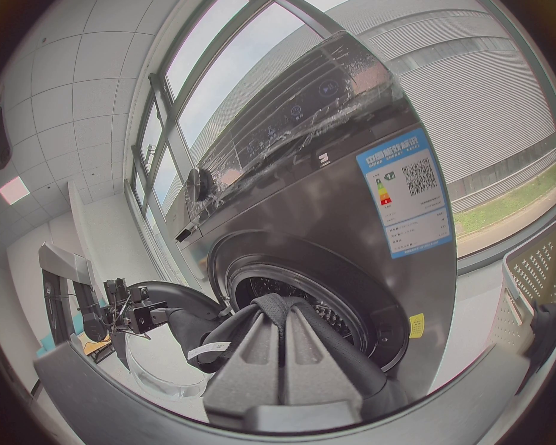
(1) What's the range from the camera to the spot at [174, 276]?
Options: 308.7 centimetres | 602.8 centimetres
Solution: 308.7 centimetres
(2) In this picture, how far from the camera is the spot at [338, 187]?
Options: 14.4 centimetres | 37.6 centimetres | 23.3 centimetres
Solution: 14.4 centimetres
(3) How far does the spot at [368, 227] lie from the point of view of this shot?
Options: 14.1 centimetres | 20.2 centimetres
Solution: 14.1 centimetres
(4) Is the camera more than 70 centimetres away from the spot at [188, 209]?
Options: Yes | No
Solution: No
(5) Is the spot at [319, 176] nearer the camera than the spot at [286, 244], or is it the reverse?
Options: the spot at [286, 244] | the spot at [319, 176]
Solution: the spot at [319, 176]
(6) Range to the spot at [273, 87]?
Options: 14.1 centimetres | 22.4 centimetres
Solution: 14.1 centimetres
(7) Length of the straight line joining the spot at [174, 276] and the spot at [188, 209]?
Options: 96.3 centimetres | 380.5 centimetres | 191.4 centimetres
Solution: 380.5 centimetres
